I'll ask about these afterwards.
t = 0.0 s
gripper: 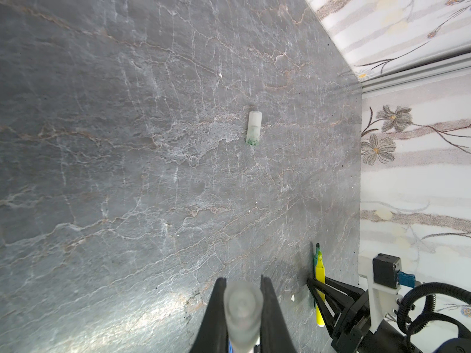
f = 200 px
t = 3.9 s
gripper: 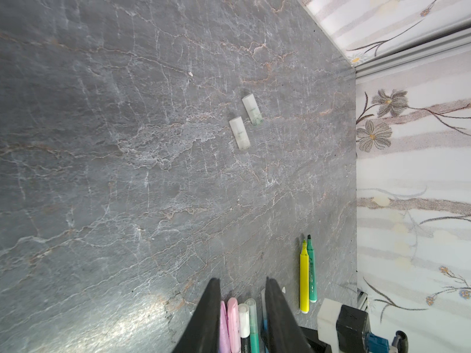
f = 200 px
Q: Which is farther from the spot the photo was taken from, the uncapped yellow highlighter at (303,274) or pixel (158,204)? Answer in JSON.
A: {"value": "uncapped yellow highlighter at (303,274)"}
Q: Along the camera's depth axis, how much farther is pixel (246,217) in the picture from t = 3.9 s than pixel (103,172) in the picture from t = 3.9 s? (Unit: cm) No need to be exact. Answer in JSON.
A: {"value_cm": 11}
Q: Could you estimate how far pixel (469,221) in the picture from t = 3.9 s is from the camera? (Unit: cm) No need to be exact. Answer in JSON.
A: {"value_cm": 50}
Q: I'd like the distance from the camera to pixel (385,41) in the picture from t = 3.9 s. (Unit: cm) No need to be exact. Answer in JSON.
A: {"value_cm": 54}
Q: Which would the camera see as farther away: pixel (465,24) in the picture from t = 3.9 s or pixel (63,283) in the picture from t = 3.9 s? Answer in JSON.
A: {"value": "pixel (465,24) in the picture from t = 3.9 s"}
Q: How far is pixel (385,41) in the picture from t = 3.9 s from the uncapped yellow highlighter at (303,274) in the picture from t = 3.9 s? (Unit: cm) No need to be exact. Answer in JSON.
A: {"value_cm": 64}
